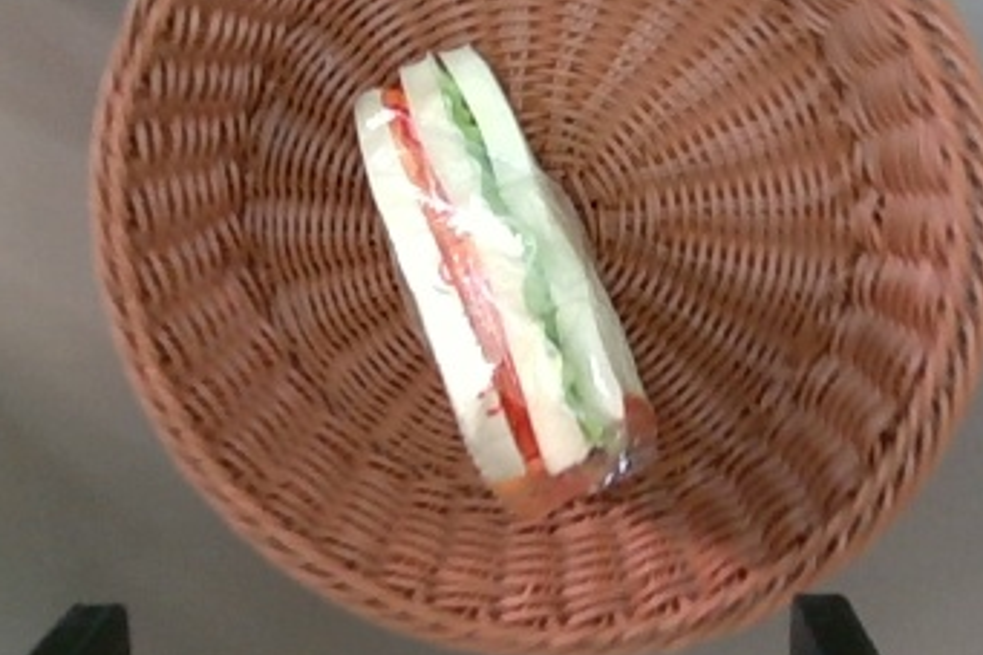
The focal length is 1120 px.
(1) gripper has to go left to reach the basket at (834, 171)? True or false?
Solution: False.
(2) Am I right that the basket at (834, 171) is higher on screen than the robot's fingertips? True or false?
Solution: True.
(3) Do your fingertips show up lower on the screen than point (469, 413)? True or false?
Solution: True.
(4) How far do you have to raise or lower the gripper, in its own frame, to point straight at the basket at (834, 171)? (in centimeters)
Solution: 2.6 cm up.
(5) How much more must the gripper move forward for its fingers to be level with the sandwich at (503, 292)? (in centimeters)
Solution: 15.6 cm.
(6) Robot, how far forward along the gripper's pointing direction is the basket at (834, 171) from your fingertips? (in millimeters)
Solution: 228 mm.
